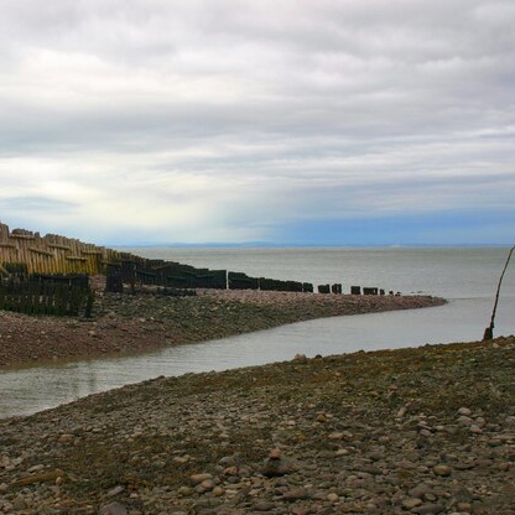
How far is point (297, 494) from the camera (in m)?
6.81
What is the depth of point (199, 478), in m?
7.53
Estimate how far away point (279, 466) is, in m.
7.51
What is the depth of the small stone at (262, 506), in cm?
667.2
